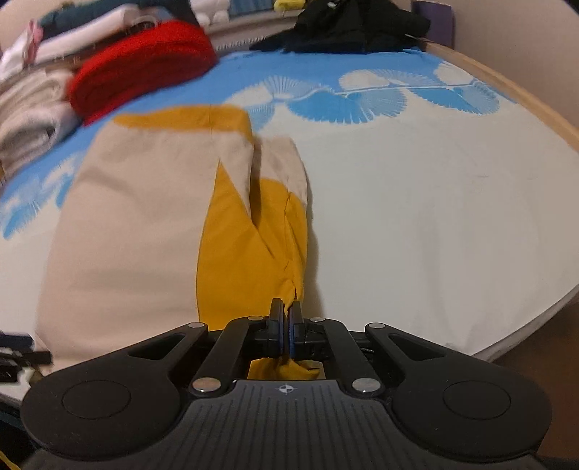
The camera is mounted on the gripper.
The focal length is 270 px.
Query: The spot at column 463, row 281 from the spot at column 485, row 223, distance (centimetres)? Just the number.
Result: 9.4
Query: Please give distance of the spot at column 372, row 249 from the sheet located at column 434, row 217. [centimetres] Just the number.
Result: 9.1
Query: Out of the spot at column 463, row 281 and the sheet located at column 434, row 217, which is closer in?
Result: spot at column 463, row 281
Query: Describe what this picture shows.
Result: A black gripper is at the near edge of a bed with a white and blue patterned cover, where a beige and mustard-yellow cloth lies folded, with other fabric items at the far end.
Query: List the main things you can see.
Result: A folded beige and yellow cloth, a bed with a white and blue cover, a red cushion-like item, folded fabrics, a black cloth, a black gripper
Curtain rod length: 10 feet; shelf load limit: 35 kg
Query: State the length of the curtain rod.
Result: The curtain rod is 10 feet long.
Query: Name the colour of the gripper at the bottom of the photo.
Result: The gripper is black.
